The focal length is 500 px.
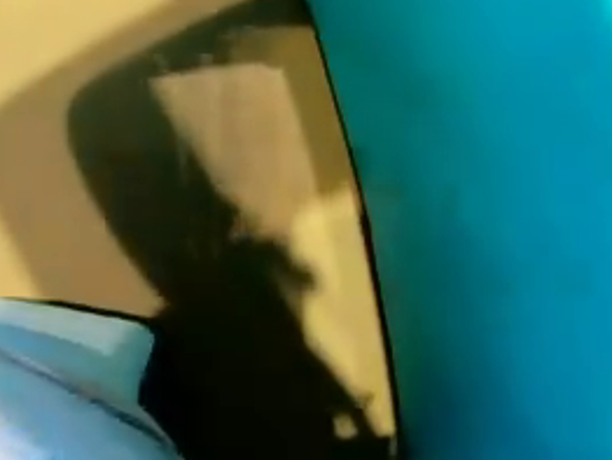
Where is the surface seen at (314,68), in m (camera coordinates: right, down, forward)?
(0.005, -0.064, 0.190)

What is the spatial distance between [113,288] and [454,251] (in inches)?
4.54

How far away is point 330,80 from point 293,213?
5.7 cm

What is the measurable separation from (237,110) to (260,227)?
0.046 m

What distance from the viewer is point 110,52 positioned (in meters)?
0.179

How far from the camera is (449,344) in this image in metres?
0.130

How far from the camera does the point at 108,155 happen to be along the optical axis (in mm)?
173

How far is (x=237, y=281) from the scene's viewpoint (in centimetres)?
17.3

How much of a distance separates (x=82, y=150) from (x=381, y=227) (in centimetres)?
11.3

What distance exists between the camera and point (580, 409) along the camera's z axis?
2.99 inches

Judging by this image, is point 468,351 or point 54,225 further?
point 54,225

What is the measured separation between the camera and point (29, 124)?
169 millimetres

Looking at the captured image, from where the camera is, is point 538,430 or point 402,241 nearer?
point 538,430

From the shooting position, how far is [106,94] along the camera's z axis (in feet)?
0.577

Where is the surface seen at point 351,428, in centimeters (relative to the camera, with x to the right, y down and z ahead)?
(1.9, 7.2, 17.2)

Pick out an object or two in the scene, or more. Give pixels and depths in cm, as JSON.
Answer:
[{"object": "cardboard floor", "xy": [5, 134], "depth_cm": 16.8}]

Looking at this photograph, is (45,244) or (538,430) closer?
(538,430)

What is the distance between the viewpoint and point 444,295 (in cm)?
13.0
